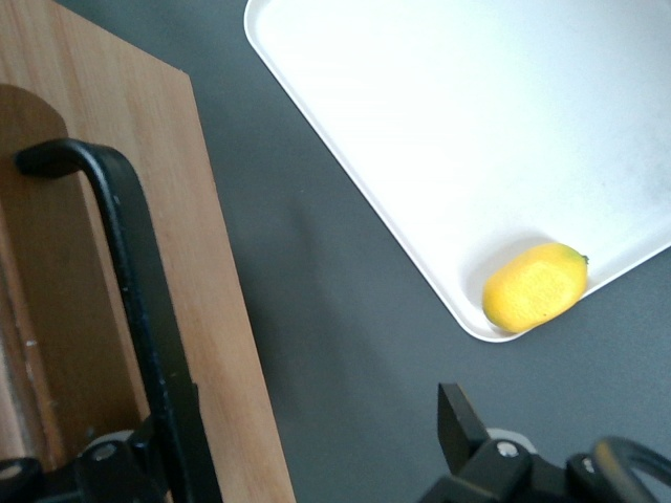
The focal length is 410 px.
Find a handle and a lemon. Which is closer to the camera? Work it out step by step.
Handle: at (108, 170), depth ≈ 10.8 cm
Lemon: at (543, 280), depth ≈ 29.7 cm
Depths: 10.8 < 29.7
Closer to the camera: handle
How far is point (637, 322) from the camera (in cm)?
32.2
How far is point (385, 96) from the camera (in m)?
0.35
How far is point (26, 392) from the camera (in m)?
0.11
